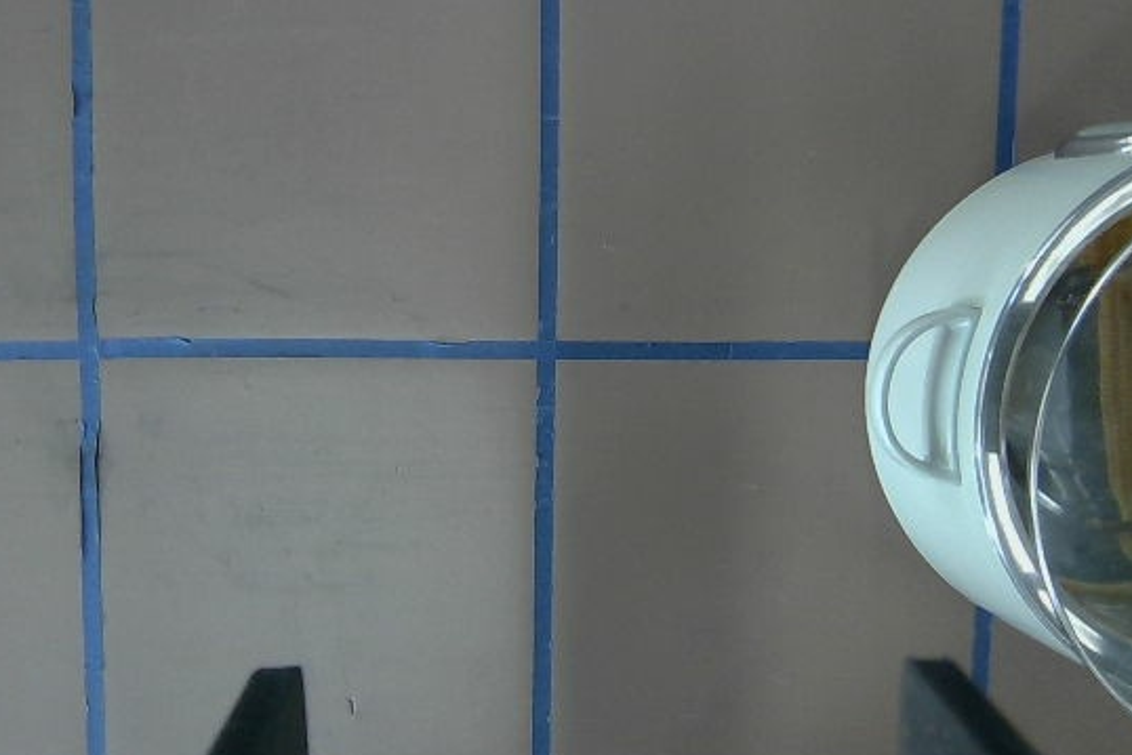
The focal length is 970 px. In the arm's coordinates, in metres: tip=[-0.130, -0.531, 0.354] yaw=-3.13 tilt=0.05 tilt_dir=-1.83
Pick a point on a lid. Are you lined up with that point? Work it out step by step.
Lid: pixel (1109, 432)
Spot straight below the gripper: (535, 403)
Gap right in the image ≈ 0.287 m
Gap up in the image ≈ -0.014 m
Image right, in the arm's axes = (cos(yaw), sin(yaw)) = (cos(-3.13), sin(-3.13)) = (-1.000, -0.012)
Image up, in the arm's axes = (-sin(yaw), cos(yaw)) = (0.012, -1.000)
Move = gap right · image right + gap up · image up = 0.287 · (-1.000, -0.012) + (-0.014) · (0.012, -1.000) = (-0.287, 0.011) m
Goal = tip + move = (-0.130, -0.531) + (-0.287, 0.011) = (-0.417, -0.520) m
Distance to move = √((-0.287)² + 0.011²) = 0.287 m
Lined up (within 0.02 m)? 0.287 ≥ 0.02, so no
